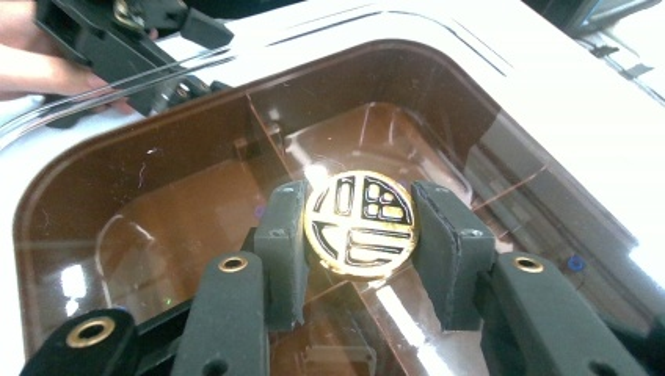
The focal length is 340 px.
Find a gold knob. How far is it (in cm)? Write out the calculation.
Pixel: (361, 224)
Endpoints: (359, 171), (359, 276)
Size in the image = 276 - 171 = 105 px
Physical size ≈ 2.9 cm
Depth = focal length × physical size / size in the image = 340 × 2.9 / 105 = 9.4 cm
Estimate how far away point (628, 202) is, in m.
0.232
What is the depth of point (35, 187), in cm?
15.8
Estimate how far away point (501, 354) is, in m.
0.066
